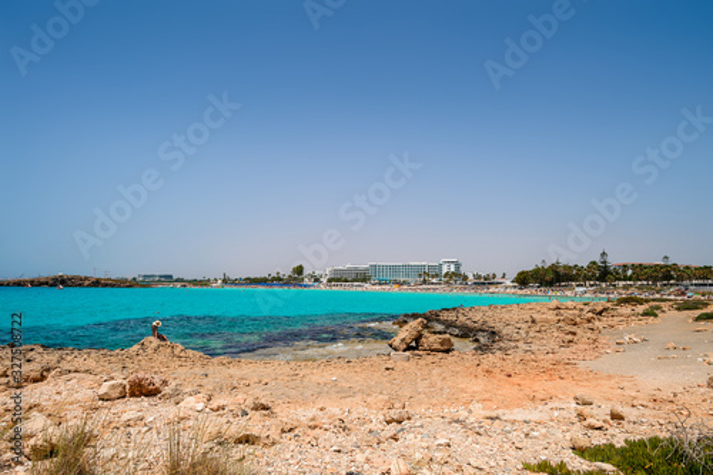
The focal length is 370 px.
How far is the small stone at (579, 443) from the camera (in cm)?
606.8
